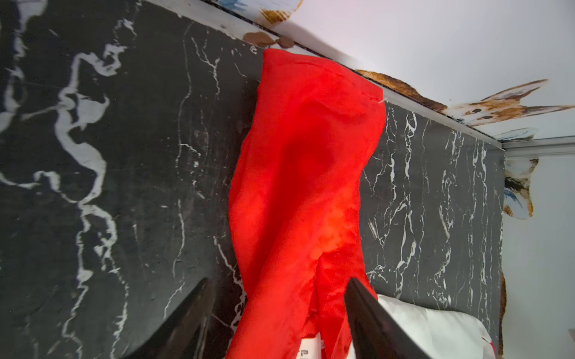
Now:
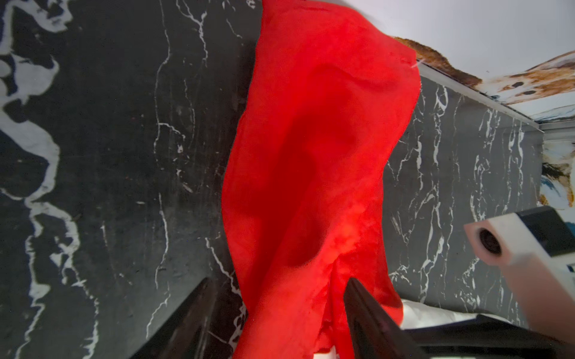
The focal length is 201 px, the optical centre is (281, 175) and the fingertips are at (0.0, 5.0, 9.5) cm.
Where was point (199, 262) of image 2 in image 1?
[208, 256]
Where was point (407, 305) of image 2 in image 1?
[382, 299]
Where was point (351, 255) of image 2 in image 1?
[333, 253]
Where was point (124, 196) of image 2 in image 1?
[152, 201]
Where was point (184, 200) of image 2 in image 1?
[198, 205]
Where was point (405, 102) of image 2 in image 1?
[373, 130]
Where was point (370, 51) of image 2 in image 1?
[345, 92]
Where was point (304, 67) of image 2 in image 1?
[293, 104]
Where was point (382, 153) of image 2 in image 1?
[355, 169]
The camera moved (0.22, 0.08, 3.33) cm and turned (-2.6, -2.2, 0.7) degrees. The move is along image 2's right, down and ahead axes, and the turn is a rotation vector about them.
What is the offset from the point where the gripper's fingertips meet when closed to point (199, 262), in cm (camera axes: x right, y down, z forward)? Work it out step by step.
In image 1: (208, 256)
Lens distortion: small
Corrected for the turn = (208, 256) rotated by (2.6, 2.2, -0.7) degrees = (219, 245)
Shift in x = 219 - 199 = 20 px
Pixels from centre = 219 - 281 = -62 px
Depth = (focal length · move right - pixels from centre · move ahead) / shift = (201 · 0.22 - (-62) · 3.33) / 20 = (44.22 - (-206.46)) / 20 = 250.68 / 20 = 12.5 cm
Right of the camera ≈ -5.1 cm
Down from the camera ≈ 5.1 cm
From the fingertips = (right, down, depth) - fingertips = (-5.1, 5.1, 12.5) - (0.0, 5.0, 9.5) = (-5.1, 0.1, 3.0) cm
Between the fingers? no
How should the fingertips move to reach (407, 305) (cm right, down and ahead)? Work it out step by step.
In image 1: (382, 299)
Lens distortion: small, but non-square pixels can throw off triangulation
Depth by eye ≈ 20.5 cm
Right of the camera ≈ 12.9 cm
Down from the camera ≈ 12.4 cm
From the fingertips = (right, down, depth) - fingertips = (12.9, 12.4, 20.5) - (0.0, 5.0, 9.5) = (12.9, 7.4, 11.0) cm
Between the fingers? no
